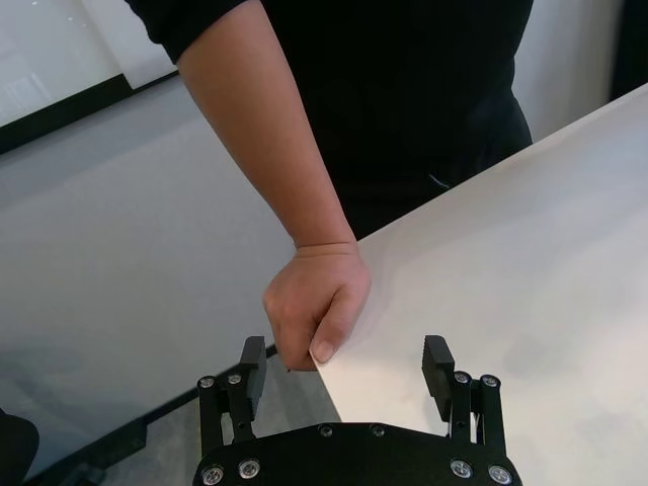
For this image, determine the depth of the spot at pixel (172, 88). Use centimetres.
=> roughly 105.9 cm
What's the additional depth of the spot at pixel (602, 89) compared with the spot at pixel (152, 294) in centimetres?
=> roughly 22.0 cm
Report the depth value at the spot at pixel (293, 173). Use centimetres.
=> roughly 30.8 cm
Which is farther out, the spot at pixel (67, 53) or the spot at pixel (543, 214)?
=> the spot at pixel (67, 53)
What's the camera depth reading for the spot at pixel (236, 205) in centimetres?
=> roughly 124.6 cm
